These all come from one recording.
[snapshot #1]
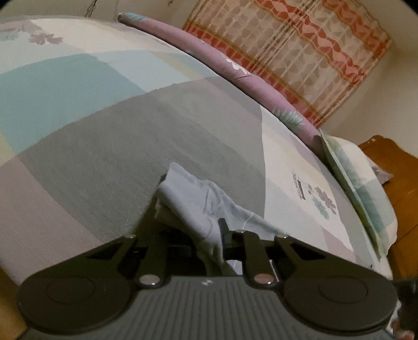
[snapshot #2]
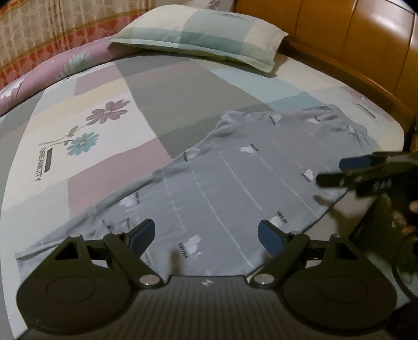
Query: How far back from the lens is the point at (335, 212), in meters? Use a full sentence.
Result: Measured from the camera, the point at (335, 212) is 0.224 m away.
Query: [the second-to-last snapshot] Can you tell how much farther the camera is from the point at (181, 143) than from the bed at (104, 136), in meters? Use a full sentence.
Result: The range offset of the point at (181, 143) beyond the bed at (104, 136) is 0.070 m.
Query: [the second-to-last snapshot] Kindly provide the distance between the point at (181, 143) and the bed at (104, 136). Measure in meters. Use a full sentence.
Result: The vector from the point at (181, 143) to the bed at (104, 136) has a length of 0.099 m.
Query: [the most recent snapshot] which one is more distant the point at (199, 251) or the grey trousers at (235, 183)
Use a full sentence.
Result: Comparing the point at (199, 251) with the grey trousers at (235, 183), the object at greater depth is the grey trousers at (235, 183).
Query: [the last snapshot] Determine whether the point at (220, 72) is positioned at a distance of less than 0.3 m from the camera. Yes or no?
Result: no
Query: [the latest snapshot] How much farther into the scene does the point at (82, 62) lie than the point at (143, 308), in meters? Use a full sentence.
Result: The depth gap between the point at (143, 308) and the farther point at (82, 62) is 0.571 m.
